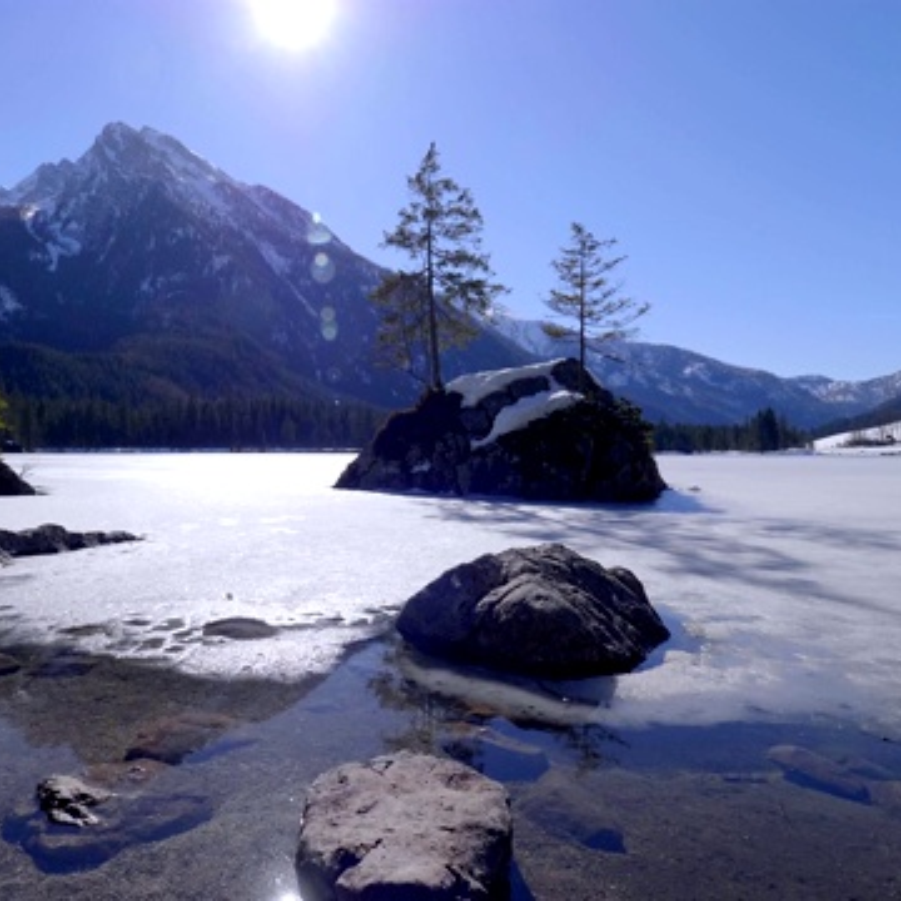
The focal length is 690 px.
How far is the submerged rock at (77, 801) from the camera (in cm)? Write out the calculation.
Endpoints: (35, 786), (106, 803)
Physical span ≈ 36.0 cm
Apparent span = √((106 − 35)² + (803 − 786)²) = 73 px
Depth = focal length × physical span ÷ apparent span = 690 × 36.0 ÷ 73 = 340.3 cm
